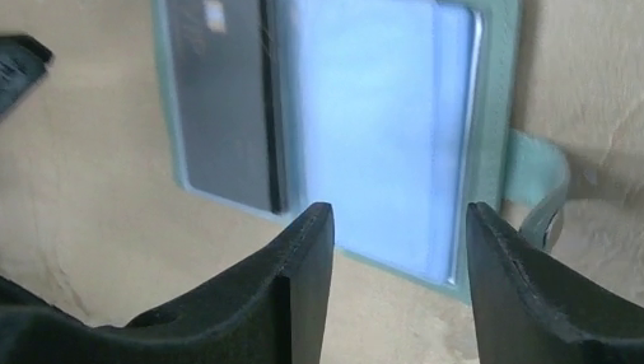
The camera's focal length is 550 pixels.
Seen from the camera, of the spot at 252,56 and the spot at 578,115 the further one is the spot at 252,56.
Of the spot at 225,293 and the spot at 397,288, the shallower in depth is the spot at 225,293.
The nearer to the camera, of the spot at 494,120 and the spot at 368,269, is the spot at 494,120.
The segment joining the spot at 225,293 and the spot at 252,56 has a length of 13 cm.
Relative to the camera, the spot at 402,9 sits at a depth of 16 cm.
